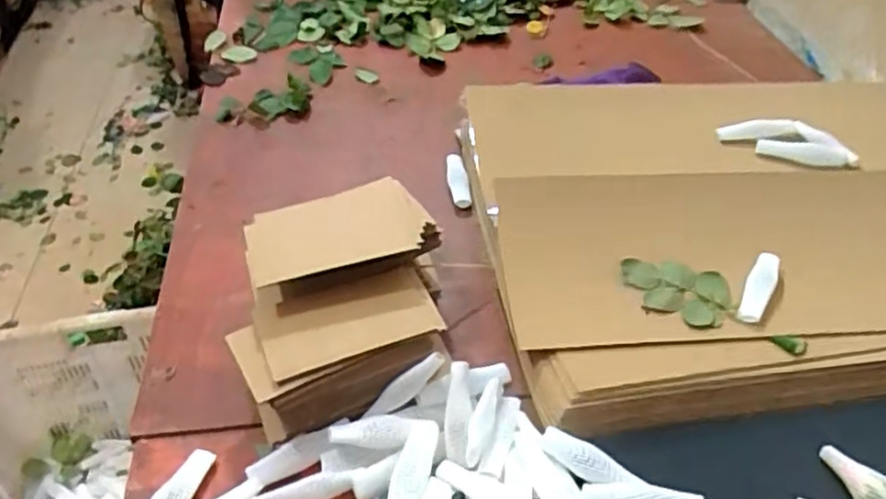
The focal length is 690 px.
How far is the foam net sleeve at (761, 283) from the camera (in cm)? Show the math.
Opposite edges: (775, 254), (742, 321)
True span ≈ 7.0 cm
Span in pixels = √((775 - 742)² + (321 - 254)²) = 75 px
Distance from the camera = focal length × true span / span in pixels = 690 × 7.0 / 75 = 64.4 cm
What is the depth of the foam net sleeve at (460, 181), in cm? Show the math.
Opposite edges: (453, 153), (462, 210)
True span ≈ 6.8 cm
Span in pixels = √((462 - 453)² + (210 - 153)²) = 58 px
Distance from the camera = focal length × true span / span in pixels = 690 × 6.8 / 58 = 80.9 cm
